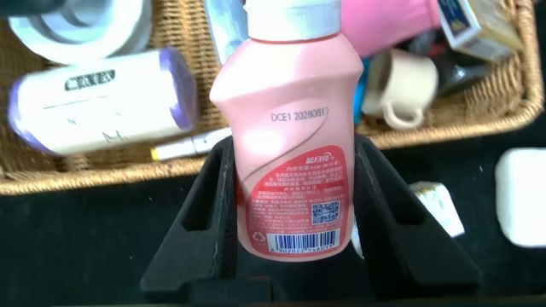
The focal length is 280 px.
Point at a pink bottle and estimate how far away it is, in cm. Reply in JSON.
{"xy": [285, 84], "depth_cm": 8.2}
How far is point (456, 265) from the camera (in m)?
0.068
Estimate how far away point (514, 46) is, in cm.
18.8
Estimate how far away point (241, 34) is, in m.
0.207
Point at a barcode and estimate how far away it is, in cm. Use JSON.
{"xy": [302, 243], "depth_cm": 9.8}
